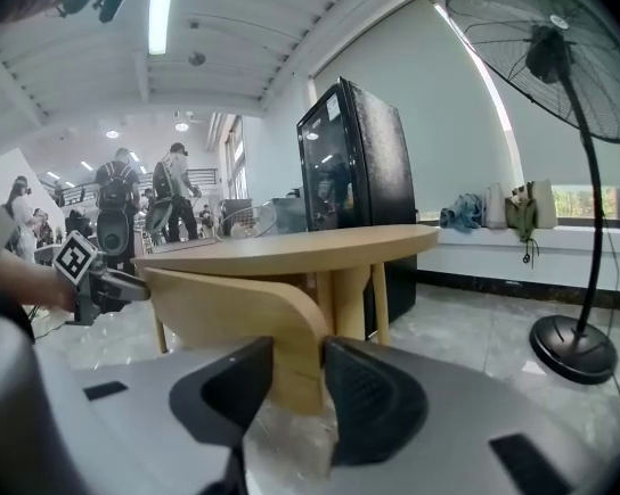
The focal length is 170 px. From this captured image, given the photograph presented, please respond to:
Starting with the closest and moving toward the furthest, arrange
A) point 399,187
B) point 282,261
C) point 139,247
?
1. point 282,261
2. point 399,187
3. point 139,247

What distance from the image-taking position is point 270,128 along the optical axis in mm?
2520

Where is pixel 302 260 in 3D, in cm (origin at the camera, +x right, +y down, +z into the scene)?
(-0.5, 0.9, 11.6)

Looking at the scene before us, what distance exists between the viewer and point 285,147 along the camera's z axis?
2.282 metres

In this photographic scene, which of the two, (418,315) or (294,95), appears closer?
(418,315)

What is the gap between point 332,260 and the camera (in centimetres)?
11.4

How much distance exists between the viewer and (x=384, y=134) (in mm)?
643

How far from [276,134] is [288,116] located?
413mm

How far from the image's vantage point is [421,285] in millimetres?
1136

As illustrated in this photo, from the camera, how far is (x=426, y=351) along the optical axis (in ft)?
1.689

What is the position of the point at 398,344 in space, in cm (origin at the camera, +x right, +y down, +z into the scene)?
(35.5, 38.0, 58.8)

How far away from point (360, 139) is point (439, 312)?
35.17 inches

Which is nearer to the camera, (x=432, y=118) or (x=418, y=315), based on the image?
(x=418, y=315)

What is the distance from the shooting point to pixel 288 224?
1.732 meters

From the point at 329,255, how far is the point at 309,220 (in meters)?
0.770

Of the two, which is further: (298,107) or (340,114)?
(298,107)

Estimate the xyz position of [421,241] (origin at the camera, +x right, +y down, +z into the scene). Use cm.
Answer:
(9.9, -0.5, 13.9)

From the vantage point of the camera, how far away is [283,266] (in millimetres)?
120

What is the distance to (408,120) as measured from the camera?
1.152 meters

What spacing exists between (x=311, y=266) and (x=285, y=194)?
8.282ft

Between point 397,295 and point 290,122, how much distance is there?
2.511 meters

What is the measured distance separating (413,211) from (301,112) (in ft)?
6.607

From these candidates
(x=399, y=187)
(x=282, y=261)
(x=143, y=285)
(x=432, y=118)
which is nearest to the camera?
(x=282, y=261)
